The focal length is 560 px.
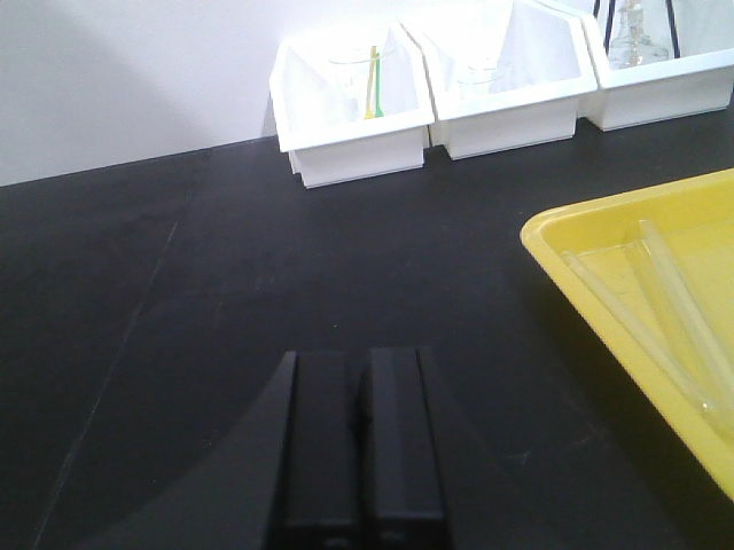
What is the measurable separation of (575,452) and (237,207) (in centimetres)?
41.9

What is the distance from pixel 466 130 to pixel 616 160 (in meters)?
0.143

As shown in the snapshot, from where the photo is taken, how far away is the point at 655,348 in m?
0.321

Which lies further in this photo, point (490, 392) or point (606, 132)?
point (606, 132)

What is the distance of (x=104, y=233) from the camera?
1.967 ft

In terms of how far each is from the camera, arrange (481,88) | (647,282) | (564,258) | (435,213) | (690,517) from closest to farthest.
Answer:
(690,517)
(647,282)
(564,258)
(435,213)
(481,88)

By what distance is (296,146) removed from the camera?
1.820 ft

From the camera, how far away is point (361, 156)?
583 mm

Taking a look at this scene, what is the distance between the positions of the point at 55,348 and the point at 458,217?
13.36 inches

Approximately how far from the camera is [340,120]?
700 millimetres

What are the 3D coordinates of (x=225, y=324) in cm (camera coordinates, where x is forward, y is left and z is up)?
(42.0, 9.7, -5.5)

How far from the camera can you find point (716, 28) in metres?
0.581

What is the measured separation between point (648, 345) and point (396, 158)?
1.079 feet

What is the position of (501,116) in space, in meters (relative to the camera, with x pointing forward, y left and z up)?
(0.570, -0.145, 0.135)

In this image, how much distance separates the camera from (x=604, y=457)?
0.269 meters

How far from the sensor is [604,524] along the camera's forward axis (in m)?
0.243

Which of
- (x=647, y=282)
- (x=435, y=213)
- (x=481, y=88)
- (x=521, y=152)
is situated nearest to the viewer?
(x=647, y=282)

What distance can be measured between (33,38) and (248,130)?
0.278 metres

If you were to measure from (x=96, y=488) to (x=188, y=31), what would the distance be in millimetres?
573

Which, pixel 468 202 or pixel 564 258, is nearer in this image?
pixel 564 258

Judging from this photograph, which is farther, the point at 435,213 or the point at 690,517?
the point at 435,213

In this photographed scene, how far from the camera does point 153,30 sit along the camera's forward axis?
0.707 metres

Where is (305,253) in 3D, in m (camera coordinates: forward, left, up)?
(0.487, 0.044, -0.002)
